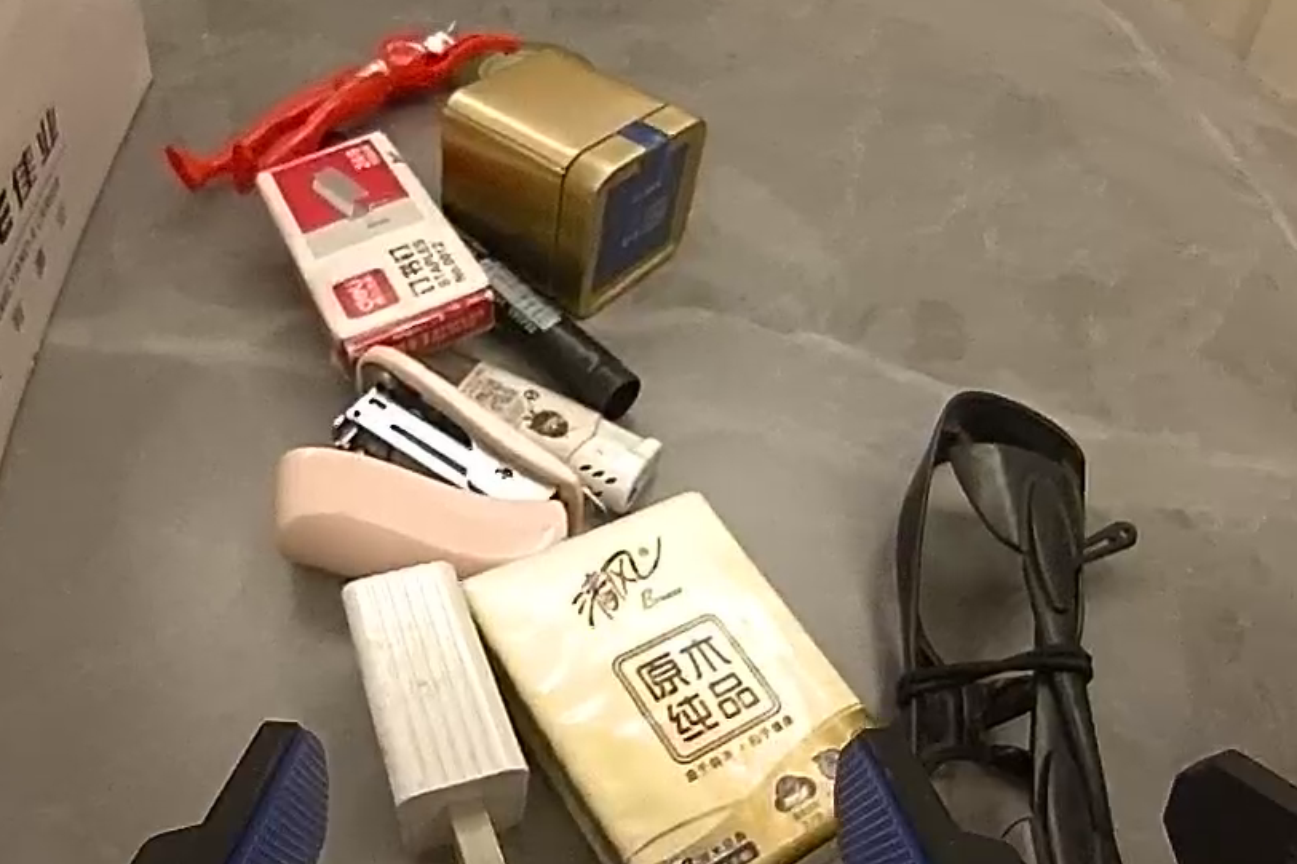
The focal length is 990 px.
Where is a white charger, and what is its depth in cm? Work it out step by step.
Position in the image: (435, 706)
Edge pixels: (382, 754), (510, 720)
Apparent size = √((510 - 382)² + (754 - 720)²) = 132 px
True size ≈ 2.1 cm
Depth = focal length · true size / apparent size = 990 · 2.1 / 132 = 15.8 cm
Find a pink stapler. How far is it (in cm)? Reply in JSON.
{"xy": [411, 523], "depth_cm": 19.4}
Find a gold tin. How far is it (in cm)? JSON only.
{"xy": [579, 195], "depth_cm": 23.2}
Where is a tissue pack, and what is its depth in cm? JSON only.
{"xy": [666, 706], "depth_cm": 16.4}
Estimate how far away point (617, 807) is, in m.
0.15
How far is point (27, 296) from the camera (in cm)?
21.8
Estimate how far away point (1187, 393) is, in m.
0.27
